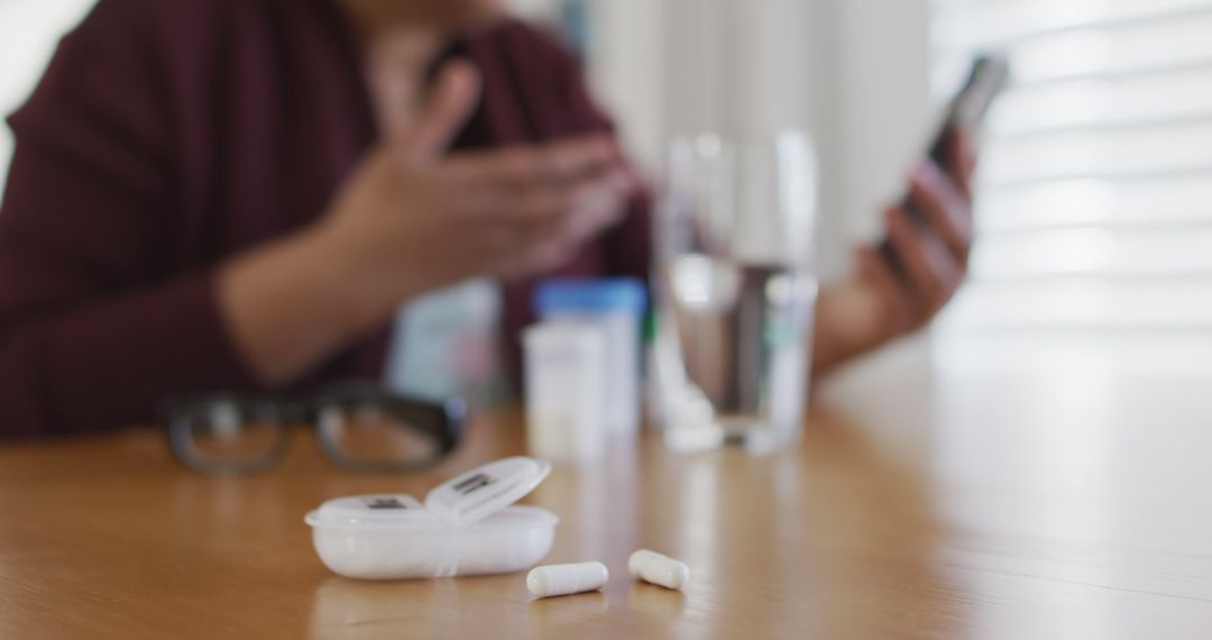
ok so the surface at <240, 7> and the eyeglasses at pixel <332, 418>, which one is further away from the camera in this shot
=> The surface at <240, 7> is the farther one.
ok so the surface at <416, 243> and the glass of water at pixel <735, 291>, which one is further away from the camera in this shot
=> The surface at <416, 243> is the farther one.
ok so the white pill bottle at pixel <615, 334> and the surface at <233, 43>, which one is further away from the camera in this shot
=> The surface at <233, 43> is the farther one.
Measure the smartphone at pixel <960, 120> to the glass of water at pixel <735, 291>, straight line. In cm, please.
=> 19.2 cm or so.
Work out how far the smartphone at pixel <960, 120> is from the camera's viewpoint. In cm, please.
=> The camera is 86.5 cm from the smartphone at pixel <960, 120>.
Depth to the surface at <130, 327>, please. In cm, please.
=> About 87.3 cm from the camera.
